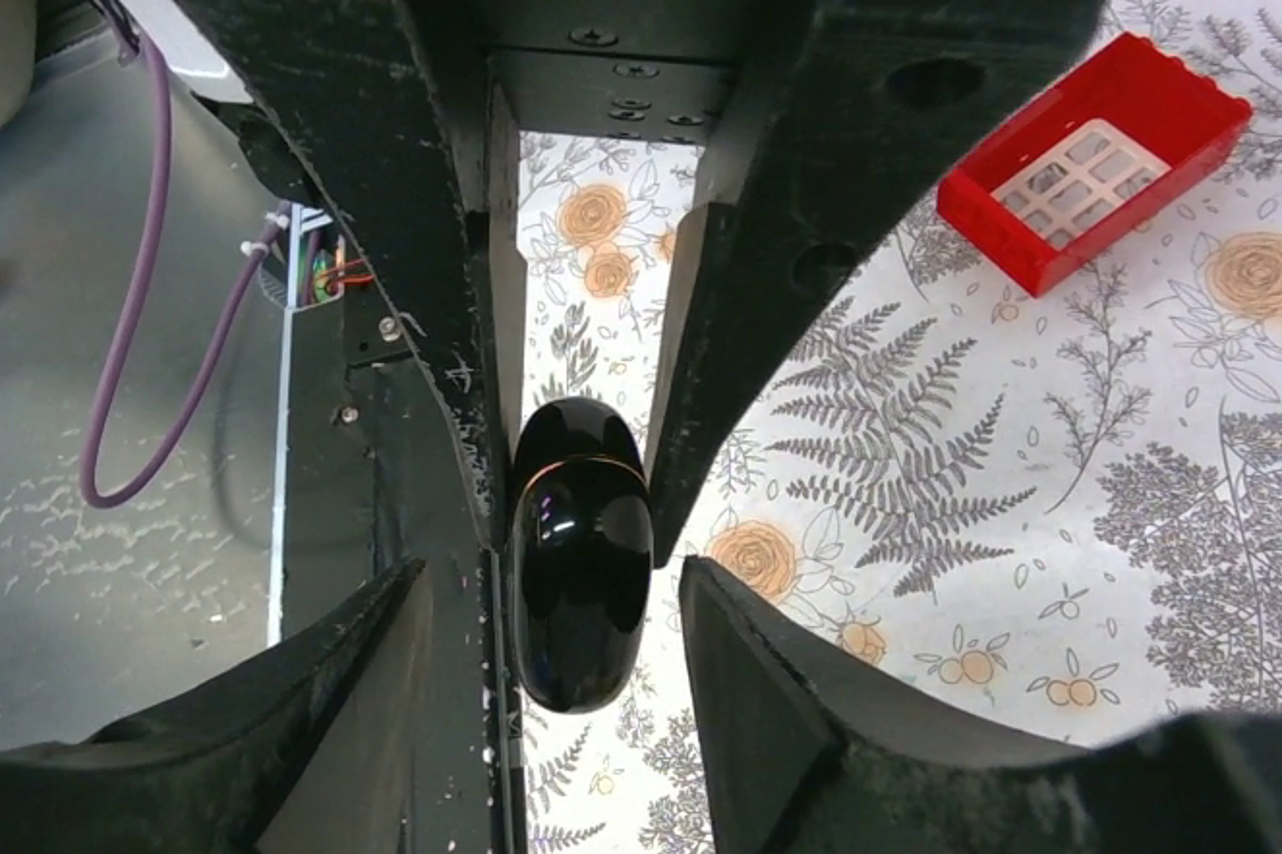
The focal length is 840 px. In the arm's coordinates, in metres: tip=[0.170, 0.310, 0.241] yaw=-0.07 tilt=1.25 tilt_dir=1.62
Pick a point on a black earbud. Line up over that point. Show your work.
Black earbud: pixel (582, 520)
Where the gripper would land: (554, 575)
Offset right in the image ≈ 0.012 m
Offset up in the image ≈ 0.005 m
Image right, in the arm's axes = (cos(yaw), sin(yaw)) = (cos(-0.07), sin(-0.07)) = (0.998, -0.070)
Image up, in the arm's axes = (-sin(yaw), cos(yaw)) = (0.070, 0.998)
Move = offset right × image right + offset up × image up = 0.012 × (0.998, -0.070) + 0.005 × (0.070, 0.998) = (0.012, 0.004) m
New position = tip + move = (0.170, 0.310) + (0.012, 0.004) = (0.182, 0.314) m
Length of the move = √(0.012² + 0.004²) = 0.013 m
Lined up before moving (within 0.02 m)? 0.013 < 0.02, so yes
